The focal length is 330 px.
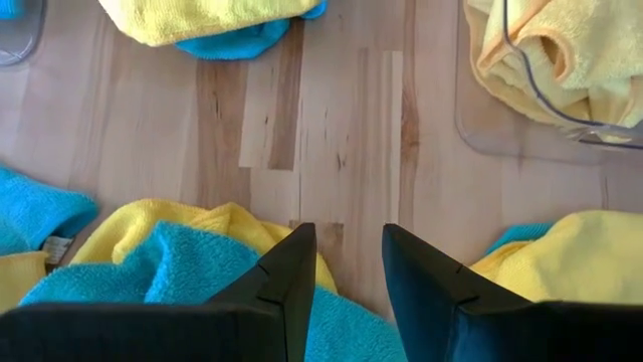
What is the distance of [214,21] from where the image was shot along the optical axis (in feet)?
0.77

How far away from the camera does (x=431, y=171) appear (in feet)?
0.89

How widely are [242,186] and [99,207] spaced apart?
0.11 metres

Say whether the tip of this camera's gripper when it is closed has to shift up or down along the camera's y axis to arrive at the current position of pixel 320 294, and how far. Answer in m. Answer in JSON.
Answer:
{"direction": "down", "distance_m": 0.056}

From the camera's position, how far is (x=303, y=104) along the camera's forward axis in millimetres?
273

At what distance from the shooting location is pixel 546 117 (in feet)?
0.90

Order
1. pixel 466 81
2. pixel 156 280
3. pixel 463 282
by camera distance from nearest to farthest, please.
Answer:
pixel 463 282
pixel 156 280
pixel 466 81

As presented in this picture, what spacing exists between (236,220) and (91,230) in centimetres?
11.5

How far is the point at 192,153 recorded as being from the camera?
0.26m

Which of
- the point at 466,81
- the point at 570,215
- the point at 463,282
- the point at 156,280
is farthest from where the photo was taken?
the point at 466,81

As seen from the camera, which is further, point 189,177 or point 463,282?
point 189,177

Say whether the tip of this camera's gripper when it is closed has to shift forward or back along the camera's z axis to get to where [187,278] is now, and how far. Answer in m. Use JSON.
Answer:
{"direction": "forward", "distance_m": 0.086}

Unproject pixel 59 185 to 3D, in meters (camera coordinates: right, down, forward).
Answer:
(-0.207, 0.001, 0.252)

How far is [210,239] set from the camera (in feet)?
0.70

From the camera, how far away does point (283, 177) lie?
263 mm

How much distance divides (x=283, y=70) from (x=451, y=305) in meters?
0.25

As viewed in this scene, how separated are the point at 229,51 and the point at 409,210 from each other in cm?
19.7

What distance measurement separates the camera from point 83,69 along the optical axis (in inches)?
10.49

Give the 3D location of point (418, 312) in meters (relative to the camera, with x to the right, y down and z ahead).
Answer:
(0.022, 0.030, 0.077)

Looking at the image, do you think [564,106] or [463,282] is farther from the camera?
[564,106]

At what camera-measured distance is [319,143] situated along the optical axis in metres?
0.27

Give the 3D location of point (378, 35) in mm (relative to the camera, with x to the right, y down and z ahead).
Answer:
(48, -131, 286)

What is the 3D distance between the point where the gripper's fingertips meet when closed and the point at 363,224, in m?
0.15

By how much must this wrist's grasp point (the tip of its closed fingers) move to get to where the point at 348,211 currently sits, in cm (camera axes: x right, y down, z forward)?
(0.9, 0.3, 15.3)

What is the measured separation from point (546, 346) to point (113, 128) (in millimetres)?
304

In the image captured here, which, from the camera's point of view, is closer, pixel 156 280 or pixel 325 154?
pixel 156 280

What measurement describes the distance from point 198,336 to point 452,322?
4.8cm
